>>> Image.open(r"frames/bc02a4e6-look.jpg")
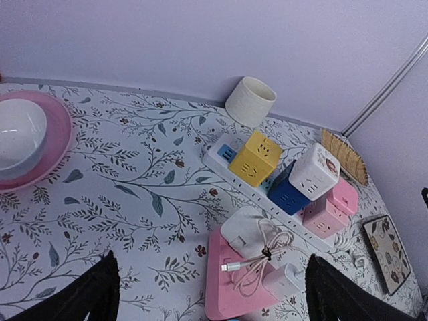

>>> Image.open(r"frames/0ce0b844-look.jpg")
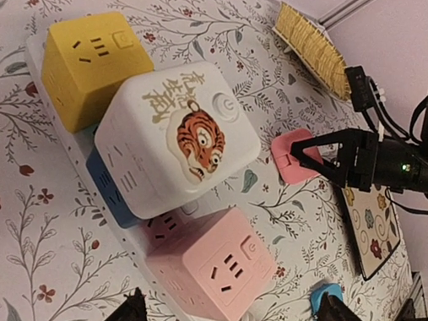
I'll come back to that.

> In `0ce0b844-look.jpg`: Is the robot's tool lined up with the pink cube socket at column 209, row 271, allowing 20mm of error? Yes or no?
No
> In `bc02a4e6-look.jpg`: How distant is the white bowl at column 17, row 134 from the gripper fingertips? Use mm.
318
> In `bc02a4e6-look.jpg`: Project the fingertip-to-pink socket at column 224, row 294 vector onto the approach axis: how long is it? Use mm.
75
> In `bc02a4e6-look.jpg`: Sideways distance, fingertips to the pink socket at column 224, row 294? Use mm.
right by 13
